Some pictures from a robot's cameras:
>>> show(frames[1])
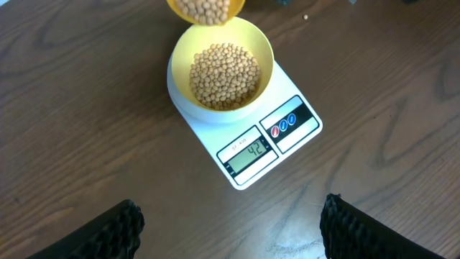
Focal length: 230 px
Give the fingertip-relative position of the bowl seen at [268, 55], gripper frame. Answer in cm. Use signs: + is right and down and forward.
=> 4.4, -2.9, 21.5
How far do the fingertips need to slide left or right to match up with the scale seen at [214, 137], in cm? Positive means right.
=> -2.3
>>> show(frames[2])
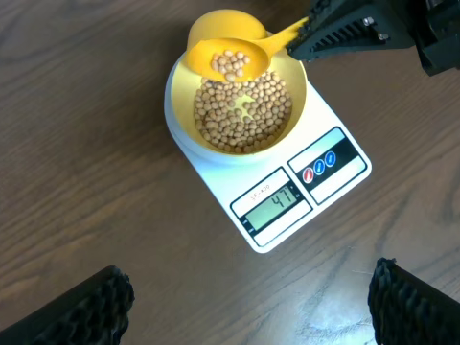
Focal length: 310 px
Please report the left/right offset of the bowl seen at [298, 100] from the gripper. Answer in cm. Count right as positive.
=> 4.4
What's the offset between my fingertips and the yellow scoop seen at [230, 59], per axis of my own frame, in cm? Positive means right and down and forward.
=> -1.5, -4.6, 17.8
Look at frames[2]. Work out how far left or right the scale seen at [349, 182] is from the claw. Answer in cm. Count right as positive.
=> 10.2
